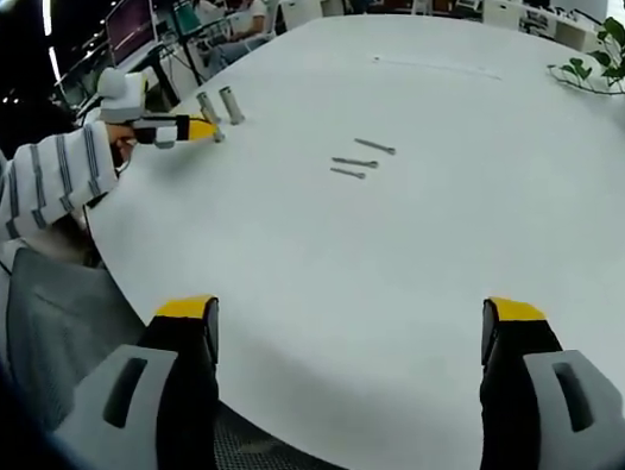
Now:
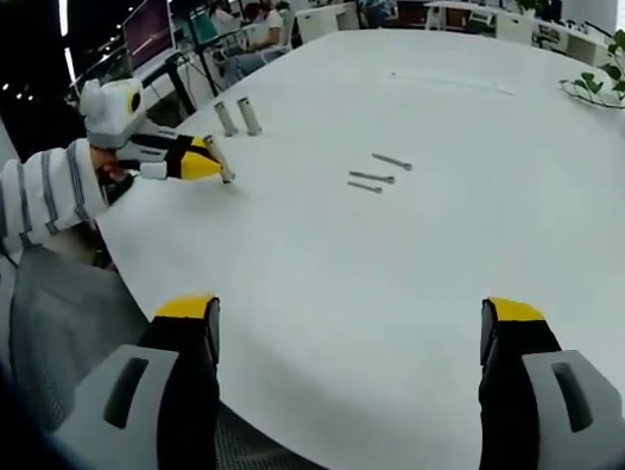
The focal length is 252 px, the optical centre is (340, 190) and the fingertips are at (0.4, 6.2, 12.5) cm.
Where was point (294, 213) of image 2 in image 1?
[278, 201]
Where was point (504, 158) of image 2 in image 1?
[490, 143]
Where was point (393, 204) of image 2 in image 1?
[378, 190]
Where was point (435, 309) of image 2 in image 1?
[425, 301]
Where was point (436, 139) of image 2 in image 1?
[420, 124]
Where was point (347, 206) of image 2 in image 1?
[331, 193]
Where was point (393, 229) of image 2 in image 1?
[378, 215]
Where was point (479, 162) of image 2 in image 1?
[464, 147]
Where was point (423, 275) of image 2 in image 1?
[411, 264]
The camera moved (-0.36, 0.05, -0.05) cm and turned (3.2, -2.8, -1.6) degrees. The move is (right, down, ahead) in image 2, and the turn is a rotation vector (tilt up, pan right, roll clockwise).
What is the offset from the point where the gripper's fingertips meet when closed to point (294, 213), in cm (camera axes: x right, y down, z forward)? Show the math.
In image 1: (278, 201)
Lens distortion: small
Corrected for the turn = (278, 201) rotated by (-3.2, 2.8, 1.6) degrees = (290, 213)
Shift in x = 290 − 294 = -4 px, too small to triangulate
Depth ≈ 26.1 cm
Right of the camera = (x − centre x) × depth / focal length = (294 − 340) × 26.1 / 252 = -4.8 cm
Down from the camera = (y − centre y) × depth / focal length = (213 − 190) × 26.1 / 252 = 2.4 cm
From the fingertips = (right, down, depth) − fingertips = (-4.8, 2.4, 26.1) − (0.4, 6.2, 12.5) = (-5.2, -3.8, 13.6) cm
Would closing now pinch that exact spot? no
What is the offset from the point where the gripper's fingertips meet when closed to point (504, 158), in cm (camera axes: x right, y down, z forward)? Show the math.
In image 1: (490, 143)
Lens distortion: too large to triangulate
Depth ≈ 26.1 cm
Right of the camera ≈ 20.2 cm
Down from the camera ≈ -3.9 cm
From the fingertips = (right, down, depth) − fingertips = (20.2, -3.9, 26.1) − (0.4, 6.2, 12.5) = (19.8, -10.1, 13.6) cm
Would closing now pinch that exact spot? no
